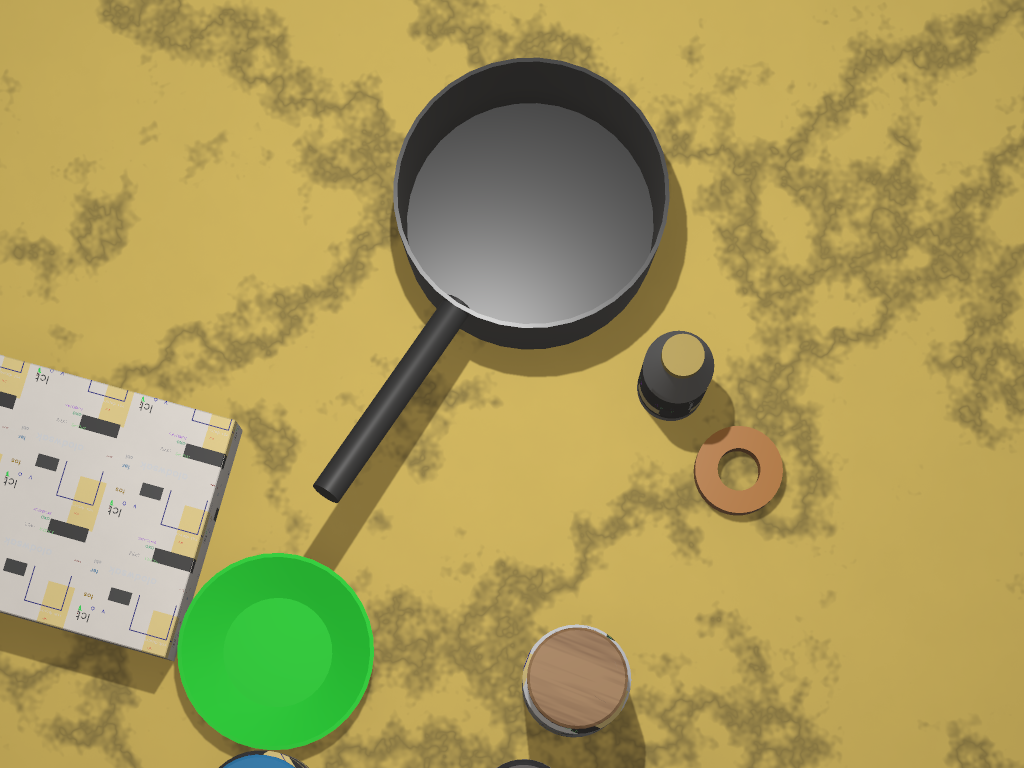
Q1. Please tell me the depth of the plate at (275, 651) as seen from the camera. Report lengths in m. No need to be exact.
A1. 2.1 m

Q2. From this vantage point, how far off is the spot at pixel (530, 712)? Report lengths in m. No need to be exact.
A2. 2.1 m

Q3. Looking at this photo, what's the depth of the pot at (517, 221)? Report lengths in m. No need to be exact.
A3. 2.1 m

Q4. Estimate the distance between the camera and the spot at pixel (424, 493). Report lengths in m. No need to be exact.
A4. 2.1 m

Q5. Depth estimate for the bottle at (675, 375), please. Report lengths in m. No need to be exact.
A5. 2.0 m

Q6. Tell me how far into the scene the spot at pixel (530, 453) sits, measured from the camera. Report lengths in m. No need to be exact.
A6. 2.1 m

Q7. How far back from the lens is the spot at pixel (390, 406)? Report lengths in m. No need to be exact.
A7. 2.0 m

